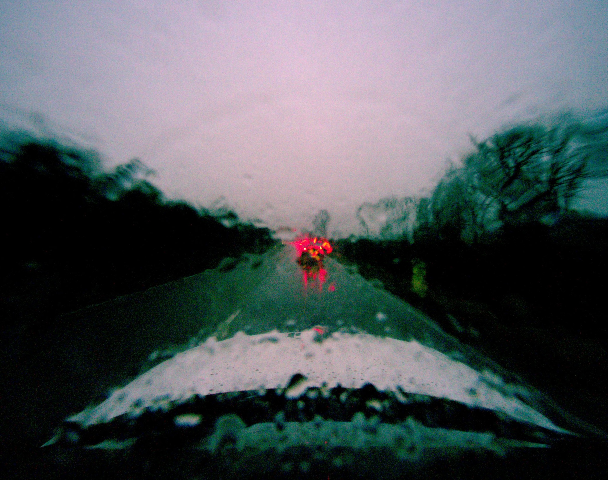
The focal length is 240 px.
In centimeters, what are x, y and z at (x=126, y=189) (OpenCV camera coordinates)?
(-1204, -336, 1640)

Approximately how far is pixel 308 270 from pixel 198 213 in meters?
14.1

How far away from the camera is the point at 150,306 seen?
601 centimetres

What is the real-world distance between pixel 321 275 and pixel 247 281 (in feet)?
26.9

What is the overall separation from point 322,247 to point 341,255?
20.7ft

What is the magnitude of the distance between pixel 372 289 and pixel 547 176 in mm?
31879

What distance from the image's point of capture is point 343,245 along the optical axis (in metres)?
44.1

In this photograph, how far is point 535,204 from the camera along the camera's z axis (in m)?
24.4

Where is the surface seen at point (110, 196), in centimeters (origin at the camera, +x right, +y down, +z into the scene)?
(-1131, -250, 1415)

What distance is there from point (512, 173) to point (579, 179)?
6.29 meters

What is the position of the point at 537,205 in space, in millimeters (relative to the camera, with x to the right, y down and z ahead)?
(23668, -3380, 24580)

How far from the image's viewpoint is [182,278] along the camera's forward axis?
10857mm

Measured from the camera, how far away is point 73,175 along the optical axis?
38.3 feet

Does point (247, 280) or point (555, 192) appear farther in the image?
point (555, 192)

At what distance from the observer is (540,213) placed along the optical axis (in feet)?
82.2

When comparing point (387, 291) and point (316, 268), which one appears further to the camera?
point (316, 268)

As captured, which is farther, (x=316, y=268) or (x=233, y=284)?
(x=316, y=268)

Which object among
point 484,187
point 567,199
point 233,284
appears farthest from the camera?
point 484,187

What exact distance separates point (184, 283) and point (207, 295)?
9.18 feet

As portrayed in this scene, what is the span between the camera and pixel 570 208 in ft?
80.9

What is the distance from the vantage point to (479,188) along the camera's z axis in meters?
33.8

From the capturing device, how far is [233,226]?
36.3 metres

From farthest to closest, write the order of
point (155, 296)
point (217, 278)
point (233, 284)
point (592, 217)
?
point (592, 217)
point (217, 278)
point (233, 284)
point (155, 296)
